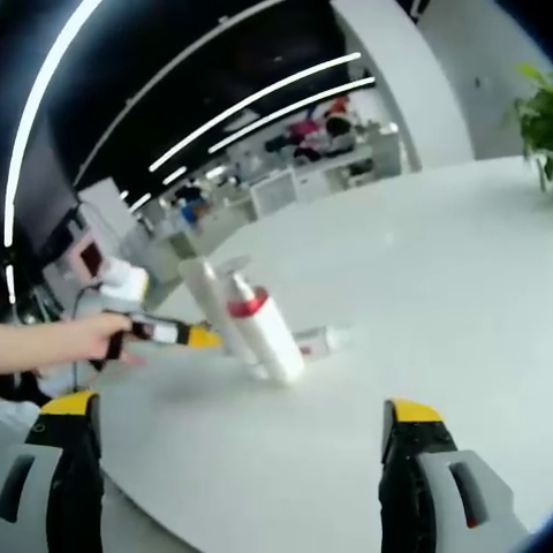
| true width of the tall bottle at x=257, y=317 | 1.8 inches |
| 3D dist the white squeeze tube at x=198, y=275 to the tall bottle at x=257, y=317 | 3.0 inches |
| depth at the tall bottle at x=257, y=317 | 9.4 inches |
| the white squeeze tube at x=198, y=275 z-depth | 10.1 inches |
